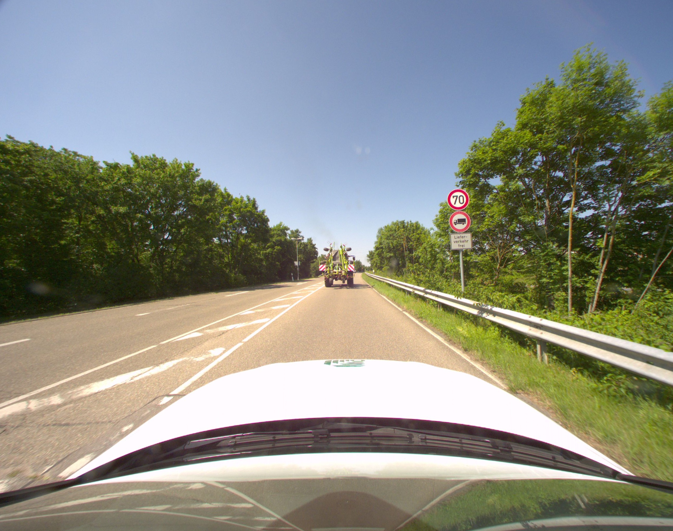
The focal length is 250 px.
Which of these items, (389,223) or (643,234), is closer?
(643,234)

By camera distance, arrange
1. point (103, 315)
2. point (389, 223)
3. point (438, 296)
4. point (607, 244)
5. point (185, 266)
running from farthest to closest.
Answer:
1. point (389, 223)
2. point (185, 266)
3. point (607, 244)
4. point (103, 315)
5. point (438, 296)

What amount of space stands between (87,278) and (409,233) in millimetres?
31935

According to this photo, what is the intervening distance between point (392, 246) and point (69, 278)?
31.8m

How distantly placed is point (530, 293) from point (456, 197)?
1097 centimetres

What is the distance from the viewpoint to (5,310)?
12.3 metres

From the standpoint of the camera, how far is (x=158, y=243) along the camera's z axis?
17.0m

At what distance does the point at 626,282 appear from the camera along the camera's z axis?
988cm

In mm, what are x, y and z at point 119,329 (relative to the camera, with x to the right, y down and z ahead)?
(-5881, 1721, 6689)

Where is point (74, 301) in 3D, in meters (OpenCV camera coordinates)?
(-15.49, 2.17, 14.60)

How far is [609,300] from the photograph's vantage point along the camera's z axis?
10040mm

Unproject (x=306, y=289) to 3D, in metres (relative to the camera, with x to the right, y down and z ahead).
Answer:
(-2.51, 1.81, 18.39)

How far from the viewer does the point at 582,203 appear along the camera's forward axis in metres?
13.2

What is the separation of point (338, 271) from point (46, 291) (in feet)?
52.7

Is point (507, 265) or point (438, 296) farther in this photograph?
point (507, 265)

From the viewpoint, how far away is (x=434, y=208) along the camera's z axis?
7.33 m

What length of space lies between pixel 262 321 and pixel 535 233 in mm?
10865

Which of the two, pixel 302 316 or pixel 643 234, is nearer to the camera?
pixel 302 316

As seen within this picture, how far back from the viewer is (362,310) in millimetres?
8718

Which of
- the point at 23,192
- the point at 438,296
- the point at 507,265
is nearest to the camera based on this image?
the point at 438,296

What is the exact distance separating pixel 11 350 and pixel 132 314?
4209mm

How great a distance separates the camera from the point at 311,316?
7810 millimetres

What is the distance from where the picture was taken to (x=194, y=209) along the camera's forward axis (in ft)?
65.5
